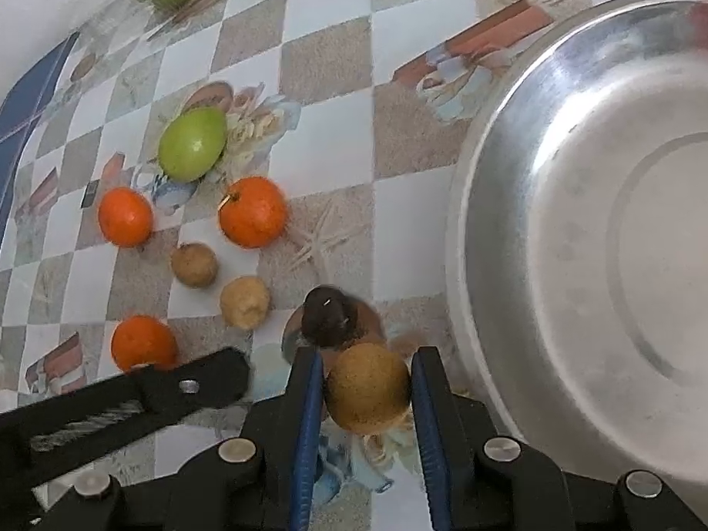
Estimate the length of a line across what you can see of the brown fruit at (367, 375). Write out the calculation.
Real span ≈ 2.6 cm
Edge pixels: (367, 342), (367, 433)
Apparent span = 433 - 342 = 91 px
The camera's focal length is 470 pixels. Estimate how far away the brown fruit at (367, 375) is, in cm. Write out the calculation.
Depth = focal length · real span / apparent span = 470 · 2.6 / 91 = 13.4 cm
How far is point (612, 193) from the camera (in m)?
0.181
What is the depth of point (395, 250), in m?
0.217
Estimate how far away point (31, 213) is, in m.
0.406
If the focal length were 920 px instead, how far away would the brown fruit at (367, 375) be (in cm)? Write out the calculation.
Depth = focal length · real span / apparent span = 920 · 2.6 / 91 = 26.3 cm
